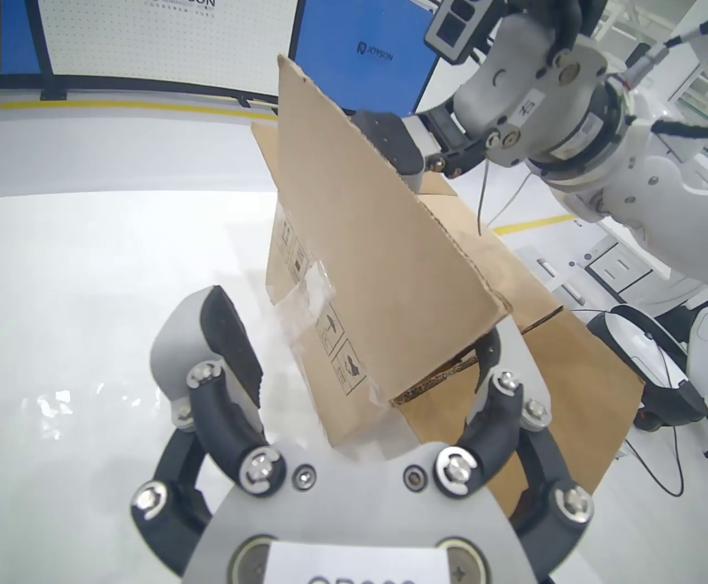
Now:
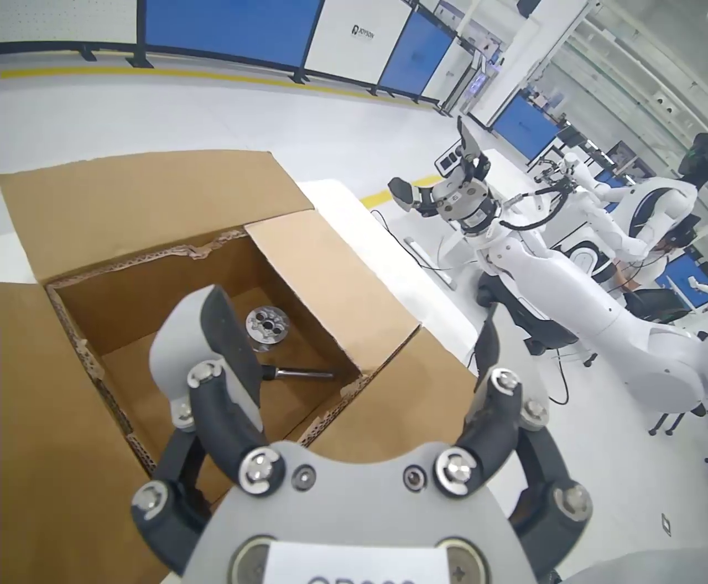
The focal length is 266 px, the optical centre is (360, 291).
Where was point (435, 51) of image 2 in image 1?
hidden
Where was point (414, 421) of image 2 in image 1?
[574, 378]
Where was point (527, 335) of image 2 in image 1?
[638, 403]
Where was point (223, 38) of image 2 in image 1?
[347, 97]
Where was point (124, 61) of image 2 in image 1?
[270, 112]
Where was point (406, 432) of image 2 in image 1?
[568, 383]
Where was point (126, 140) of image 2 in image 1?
[266, 170]
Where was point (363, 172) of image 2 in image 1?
hidden
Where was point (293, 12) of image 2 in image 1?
[408, 74]
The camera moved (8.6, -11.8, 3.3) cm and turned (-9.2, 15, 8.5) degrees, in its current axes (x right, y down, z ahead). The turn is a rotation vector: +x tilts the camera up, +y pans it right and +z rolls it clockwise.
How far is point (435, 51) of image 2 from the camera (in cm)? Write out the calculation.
Match in image 1: hidden, so can't triangulate
Depth ≈ 360.0 cm
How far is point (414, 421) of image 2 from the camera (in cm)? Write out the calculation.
Match in image 1: (574, 378)
Lens distortion: too large to triangulate
Depth ≈ 26.5 cm
